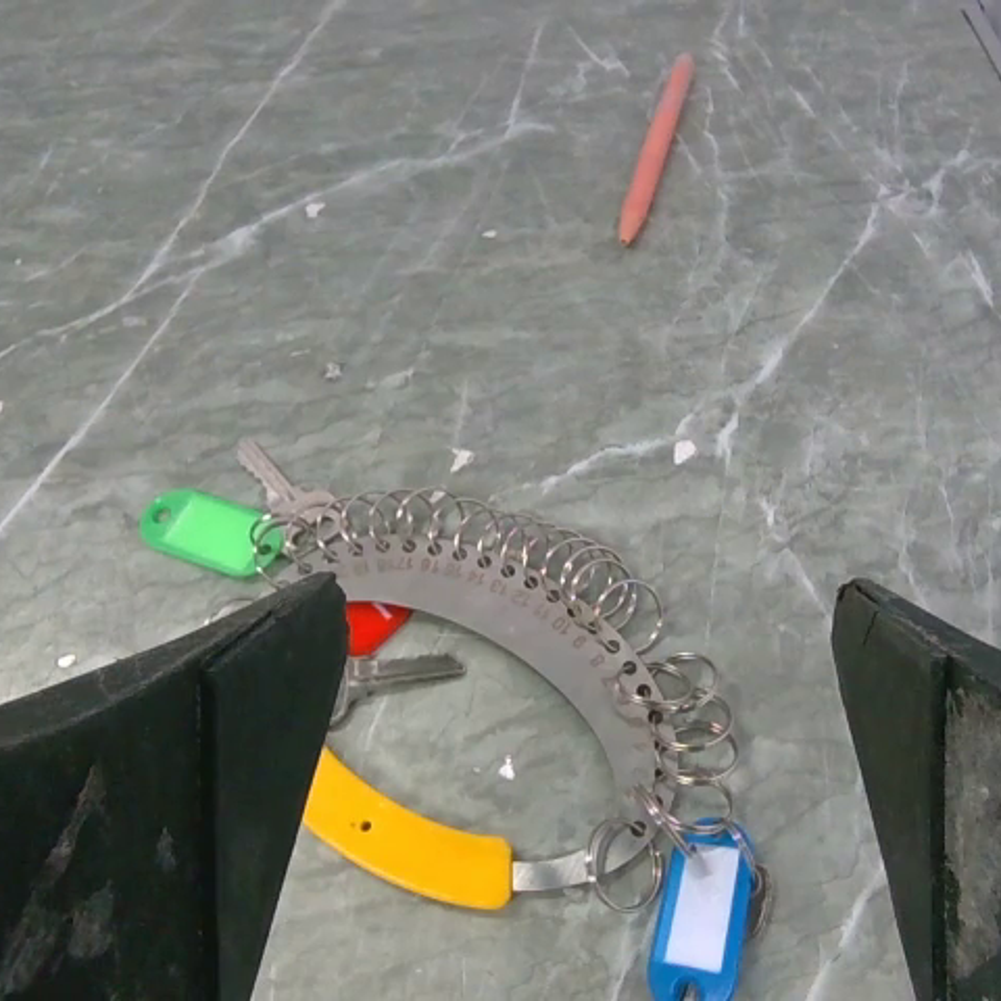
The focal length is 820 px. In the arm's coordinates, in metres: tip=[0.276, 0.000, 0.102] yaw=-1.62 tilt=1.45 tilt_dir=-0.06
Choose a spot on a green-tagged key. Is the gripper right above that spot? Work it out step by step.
Green-tagged key: at (205, 530)
Where the gripper would land: (596, 741)
Gap right in the image ≈ -0.126 m
Gap up in the image ≈ 0.064 m
Image right, in the arm's axes = (cos(yaw), sin(yaw)) = (cos(-1.62), sin(-1.62)) = (-0.049, -0.999)
Image up, in the arm's axes = (-sin(yaw), cos(yaw)) = (0.999, -0.049)
Move = gap right * image right + gap up * image up = -0.126 * (-0.049, -0.999) + 0.064 * (0.999, -0.049) = (0.070, 0.123) m
Goal = tip + move = (0.276, 0.000) + (0.070, 0.123) = (0.346, 0.123) m
Distance to move = sqrt(0.070^2 + 0.123^2) = 0.142 m
Lined up (within 0.02 m)? 0.142 >= 0.02, so no
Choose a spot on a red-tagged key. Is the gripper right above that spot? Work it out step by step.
Red-tagged key: at (374, 628)
Where the gripper would land: (596, 741)
Gap right in the image ≈ -0.068 m
Gap up in the image ≈ 0.033 m
Image right, in the arm's axes = (cos(yaw), sin(yaw)) = (cos(-1.62), sin(-1.62)) = (-0.049, -0.999)
Image up, in the arm's axes = (-sin(yaw), cos(yaw)) = (0.999, -0.049)
Move = gap right * image right + gap up * image up = -0.068 * (-0.049, -0.999) + 0.033 * (0.999, -0.049) = (0.036, 0.066) m
Goal = tip + move = (0.276, 0.000) + (0.036, 0.066) = (0.312, 0.066) m
Distance to move = sqrt(0.036^2 + 0.066^2) = 0.075 m
Lined up (within 0.02 m)? 0.075 >= 0.02, so no
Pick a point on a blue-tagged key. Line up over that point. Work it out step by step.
Blue-tagged key: at (699, 926)
Where the gripper would land: (596, 741)
Gap right in the image ≈ 0.026 m
Gap up in the image ≈ -0.048 m
Image right, in the arm's axes = (cos(yaw), sin(yaw)) = (cos(-1.62), sin(-1.62)) = (-0.049, -0.999)
Image up, in the arm's axes = (-sin(yaw), cos(yaw)) = (0.999, -0.049)
Move = gap right * image right + gap up * image up = 0.026 * (-0.049, -0.999) + (-0.048) * (0.999, -0.049) = (-0.049, -0.024) m
Goal = tip + move = (0.276, 0.000) + (-0.049, -0.024) = (0.227, -0.024) m
Distance to move = sqrt((-0.049)^2 + (-0.024)^2) = 0.055 m
Already lined up (within 0.02 m)? 0.055 >= 0.02, so no
